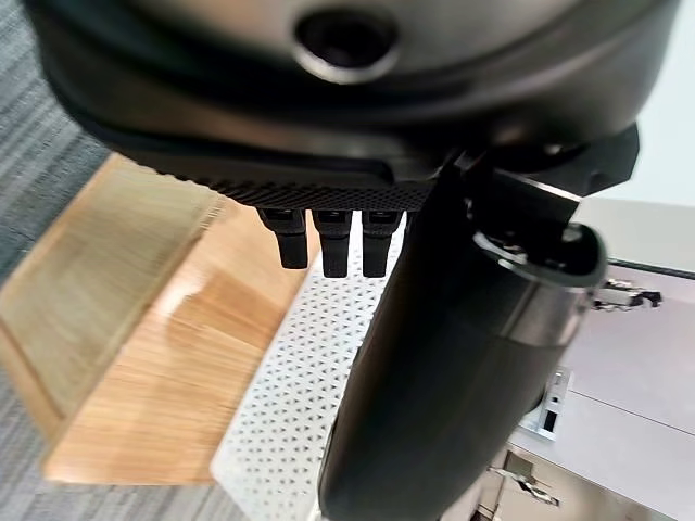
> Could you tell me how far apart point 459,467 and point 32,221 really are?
699 mm.
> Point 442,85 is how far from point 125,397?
336 mm.
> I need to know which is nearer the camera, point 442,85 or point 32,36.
Point 442,85.
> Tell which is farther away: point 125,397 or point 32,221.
Point 32,221.
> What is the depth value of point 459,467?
73 mm.
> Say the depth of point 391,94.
48 mm.
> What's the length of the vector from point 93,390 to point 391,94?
319 mm.
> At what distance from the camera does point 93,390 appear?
256 mm.
